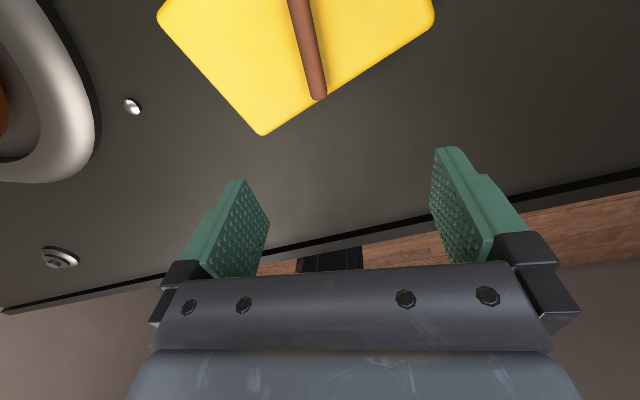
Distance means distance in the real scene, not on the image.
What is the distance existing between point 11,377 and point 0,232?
186.3cm

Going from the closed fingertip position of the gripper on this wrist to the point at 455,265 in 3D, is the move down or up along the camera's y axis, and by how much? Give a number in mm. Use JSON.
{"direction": "down", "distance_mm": 21}

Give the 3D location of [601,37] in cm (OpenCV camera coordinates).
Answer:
(27.4, -15.8, 23.3)

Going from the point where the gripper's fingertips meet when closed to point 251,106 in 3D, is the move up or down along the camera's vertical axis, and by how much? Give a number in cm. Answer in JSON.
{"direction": "up", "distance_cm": 10.2}

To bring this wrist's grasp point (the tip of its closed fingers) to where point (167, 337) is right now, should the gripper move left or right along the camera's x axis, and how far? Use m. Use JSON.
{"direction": "left", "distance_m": 0.052}

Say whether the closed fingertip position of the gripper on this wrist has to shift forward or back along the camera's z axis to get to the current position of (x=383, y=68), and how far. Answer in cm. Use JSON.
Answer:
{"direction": "forward", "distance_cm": 13.2}

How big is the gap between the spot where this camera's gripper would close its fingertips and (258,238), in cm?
5.2

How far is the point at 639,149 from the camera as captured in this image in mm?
311

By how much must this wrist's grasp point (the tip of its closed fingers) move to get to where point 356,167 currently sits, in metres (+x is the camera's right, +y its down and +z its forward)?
(0.044, -0.044, 0.226)

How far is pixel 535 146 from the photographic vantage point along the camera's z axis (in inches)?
12.45

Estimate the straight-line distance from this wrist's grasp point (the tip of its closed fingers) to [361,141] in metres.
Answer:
0.215

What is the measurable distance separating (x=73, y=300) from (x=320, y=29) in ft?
3.493

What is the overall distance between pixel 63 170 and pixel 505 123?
62.3cm

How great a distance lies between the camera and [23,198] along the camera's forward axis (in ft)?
1.482

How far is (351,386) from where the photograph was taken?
0.156 feet

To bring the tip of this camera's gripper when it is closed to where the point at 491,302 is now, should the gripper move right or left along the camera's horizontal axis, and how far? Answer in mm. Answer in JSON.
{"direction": "right", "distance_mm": 28}

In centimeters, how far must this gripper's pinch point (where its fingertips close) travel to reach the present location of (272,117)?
18.8

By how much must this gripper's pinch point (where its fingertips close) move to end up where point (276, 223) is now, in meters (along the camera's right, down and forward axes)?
(-0.094, 0.050, 0.328)

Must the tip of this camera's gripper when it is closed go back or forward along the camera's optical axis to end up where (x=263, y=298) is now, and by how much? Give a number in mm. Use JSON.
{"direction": "back", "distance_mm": 64}

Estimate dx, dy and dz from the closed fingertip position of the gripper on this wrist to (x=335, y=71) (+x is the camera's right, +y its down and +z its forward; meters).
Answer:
(0.005, -0.126, 0.111)
